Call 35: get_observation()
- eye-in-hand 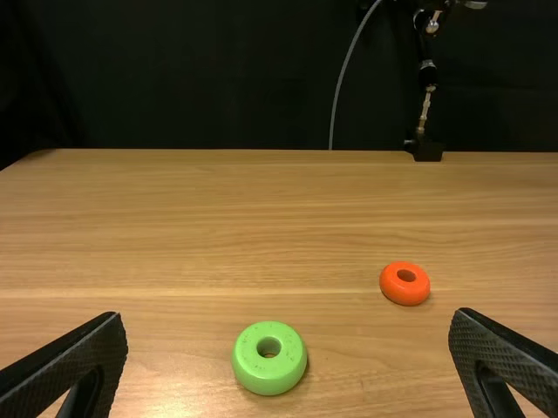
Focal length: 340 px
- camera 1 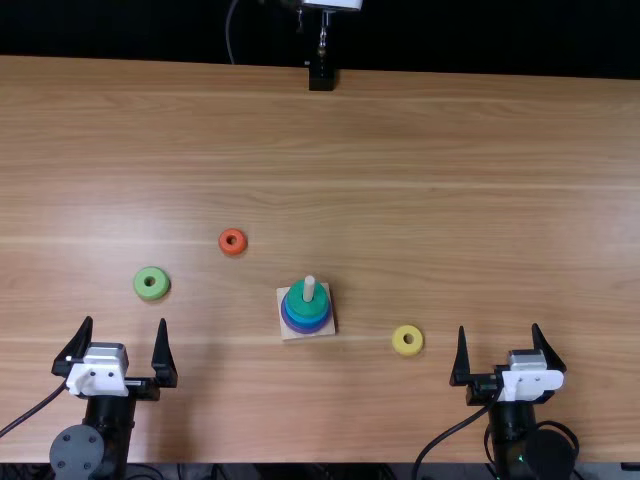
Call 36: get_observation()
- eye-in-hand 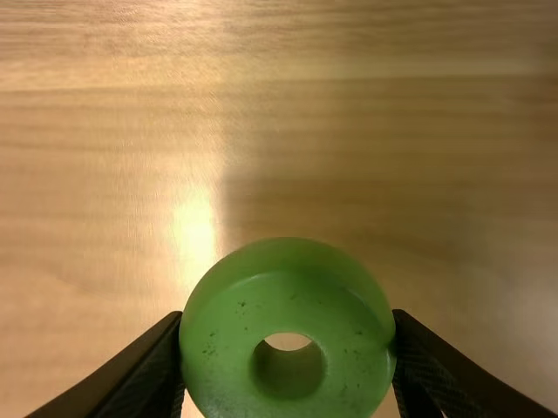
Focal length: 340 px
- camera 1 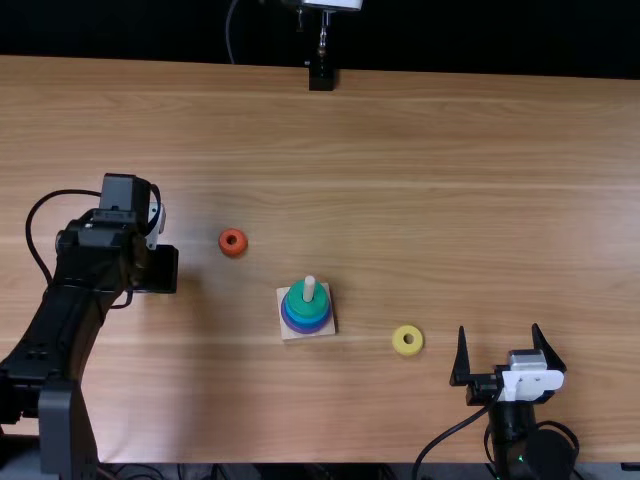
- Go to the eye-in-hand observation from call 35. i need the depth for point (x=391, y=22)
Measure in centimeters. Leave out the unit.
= 59.8
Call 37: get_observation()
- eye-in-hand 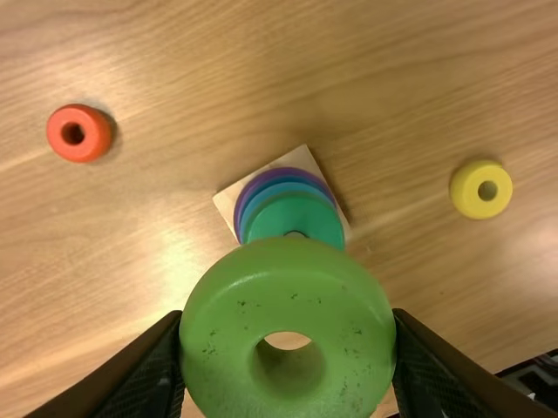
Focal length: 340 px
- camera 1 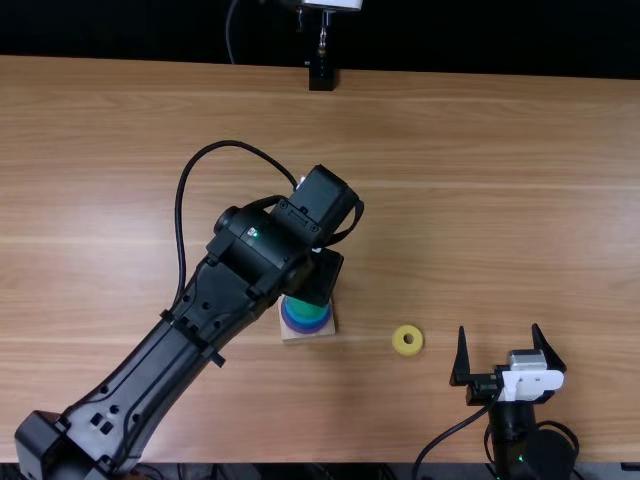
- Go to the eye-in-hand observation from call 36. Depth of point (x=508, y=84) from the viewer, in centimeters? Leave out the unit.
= 11.3
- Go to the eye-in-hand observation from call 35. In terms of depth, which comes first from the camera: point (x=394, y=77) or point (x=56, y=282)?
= point (x=56, y=282)
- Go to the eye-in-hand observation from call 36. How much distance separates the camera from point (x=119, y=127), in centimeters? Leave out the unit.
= 11.9
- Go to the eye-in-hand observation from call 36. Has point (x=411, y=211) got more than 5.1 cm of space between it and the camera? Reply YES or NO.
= YES
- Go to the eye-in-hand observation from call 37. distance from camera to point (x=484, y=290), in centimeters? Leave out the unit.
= 31.3
